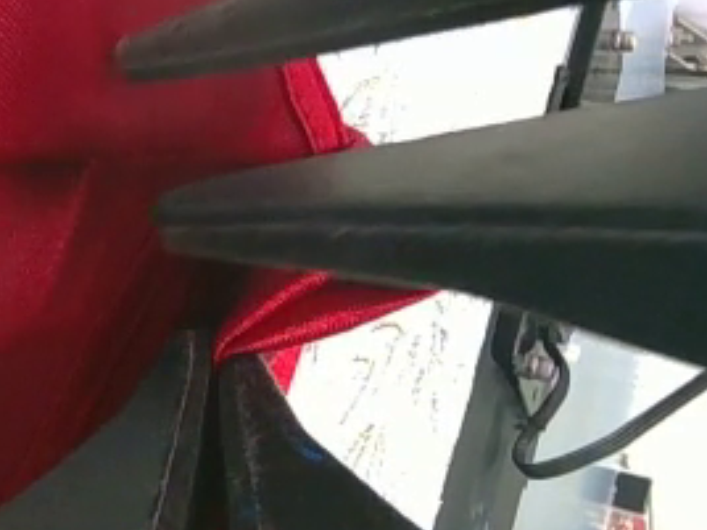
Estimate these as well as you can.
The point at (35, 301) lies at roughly 13cm from the camera.
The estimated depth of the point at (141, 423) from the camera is 10cm.
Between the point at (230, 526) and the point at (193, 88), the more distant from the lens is the point at (193, 88).
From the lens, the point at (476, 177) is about 11cm away.
